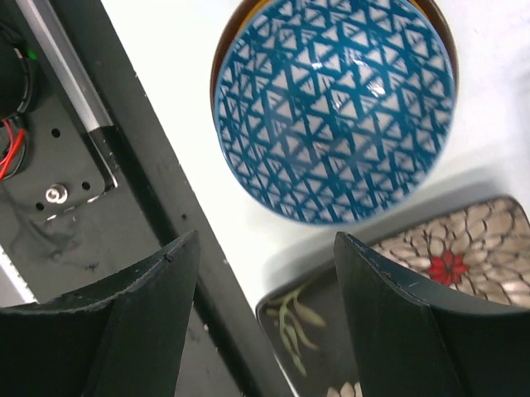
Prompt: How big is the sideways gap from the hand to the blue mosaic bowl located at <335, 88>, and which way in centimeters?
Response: Right 4.4 cm.

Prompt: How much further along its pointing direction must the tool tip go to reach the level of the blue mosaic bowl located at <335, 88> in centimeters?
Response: ~9.3 cm.

